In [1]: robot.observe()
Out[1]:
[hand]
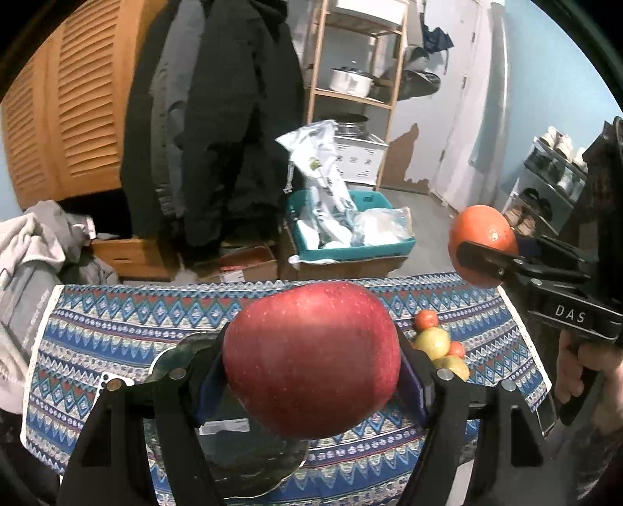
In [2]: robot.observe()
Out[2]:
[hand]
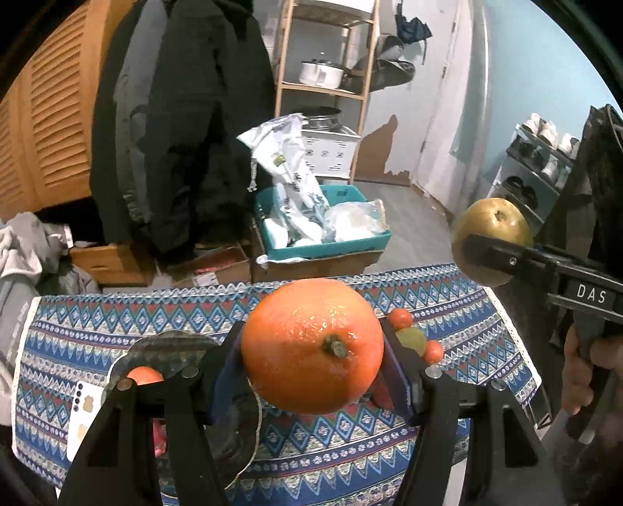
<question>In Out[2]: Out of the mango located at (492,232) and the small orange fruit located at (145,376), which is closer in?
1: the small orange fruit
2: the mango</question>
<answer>2</answer>
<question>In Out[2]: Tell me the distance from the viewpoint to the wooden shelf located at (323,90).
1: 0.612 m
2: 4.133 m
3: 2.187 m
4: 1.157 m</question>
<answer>1</answer>
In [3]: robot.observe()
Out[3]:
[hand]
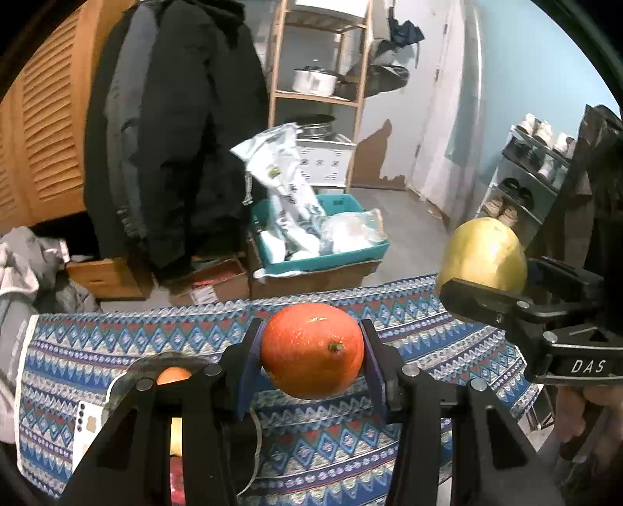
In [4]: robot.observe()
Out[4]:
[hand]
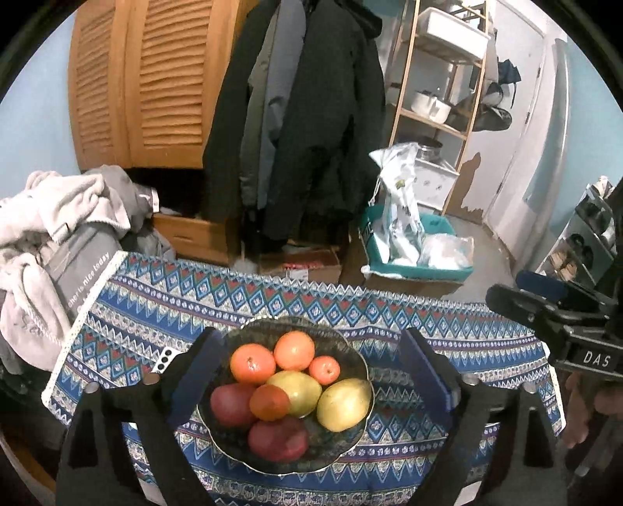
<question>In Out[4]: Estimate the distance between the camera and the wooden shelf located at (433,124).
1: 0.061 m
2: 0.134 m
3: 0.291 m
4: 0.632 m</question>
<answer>4</answer>
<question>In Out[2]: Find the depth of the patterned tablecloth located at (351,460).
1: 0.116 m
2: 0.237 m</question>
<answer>2</answer>
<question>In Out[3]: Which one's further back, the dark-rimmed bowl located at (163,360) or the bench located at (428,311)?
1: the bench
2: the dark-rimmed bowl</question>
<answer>1</answer>
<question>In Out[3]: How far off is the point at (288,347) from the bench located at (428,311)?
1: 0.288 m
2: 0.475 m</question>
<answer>2</answer>
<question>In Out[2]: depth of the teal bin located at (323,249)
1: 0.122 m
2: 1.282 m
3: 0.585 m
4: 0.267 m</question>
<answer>3</answer>
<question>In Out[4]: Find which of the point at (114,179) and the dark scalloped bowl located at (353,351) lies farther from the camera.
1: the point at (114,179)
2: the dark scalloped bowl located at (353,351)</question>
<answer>1</answer>
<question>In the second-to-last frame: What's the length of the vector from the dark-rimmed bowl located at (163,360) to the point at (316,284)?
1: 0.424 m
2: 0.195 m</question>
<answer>1</answer>
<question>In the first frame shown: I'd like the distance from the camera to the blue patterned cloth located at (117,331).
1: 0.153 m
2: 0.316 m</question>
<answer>2</answer>
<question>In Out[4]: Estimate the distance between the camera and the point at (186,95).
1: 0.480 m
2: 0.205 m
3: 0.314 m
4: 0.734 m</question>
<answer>1</answer>
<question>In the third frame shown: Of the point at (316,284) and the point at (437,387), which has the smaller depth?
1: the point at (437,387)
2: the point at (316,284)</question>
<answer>1</answer>
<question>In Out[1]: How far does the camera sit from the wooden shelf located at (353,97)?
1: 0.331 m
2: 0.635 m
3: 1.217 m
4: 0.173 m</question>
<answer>2</answer>
